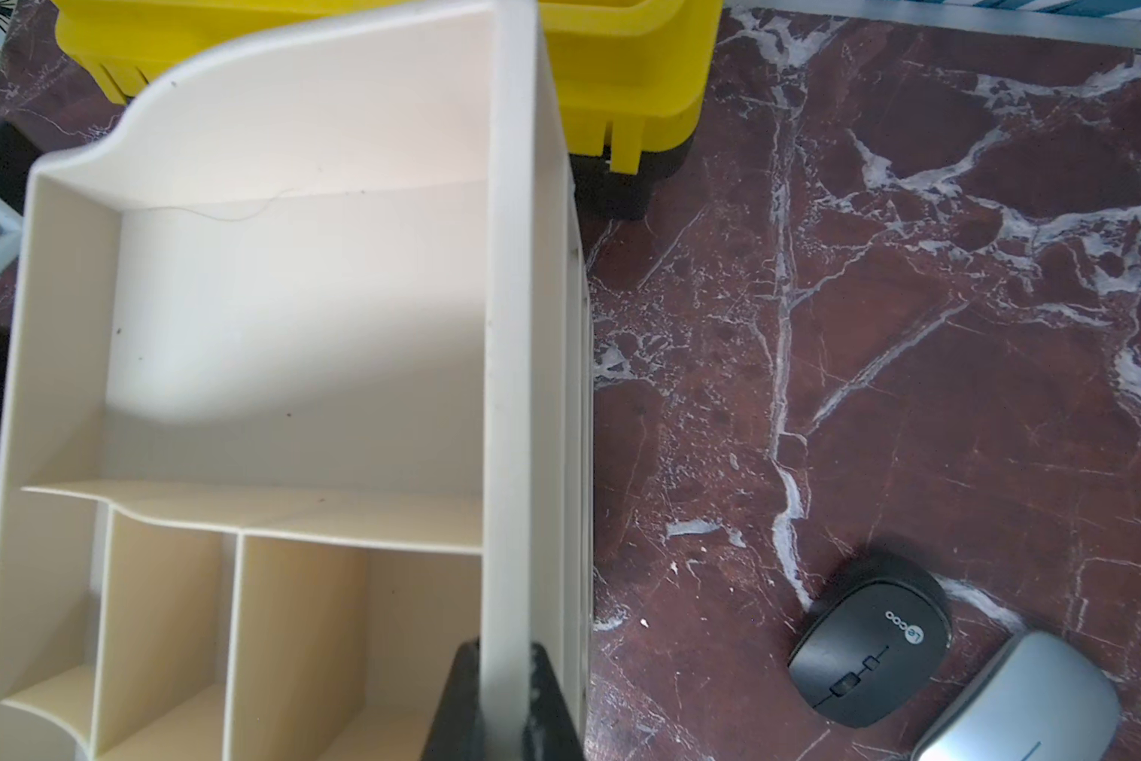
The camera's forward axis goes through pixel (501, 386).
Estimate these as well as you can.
Q1. From the gripper camera's point of view, where exactly is the mice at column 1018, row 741? Please answer with x, y, z in cm using the axes x right, y down, z forward.
A1. (28.6, 18.5, 27.8)

Q2. Locate the black mouse in 3D relative to the camera. Output x, y, z in cm, where the axes are x right, y down, z forward.
A2. (21.3, 14.7, 29.0)

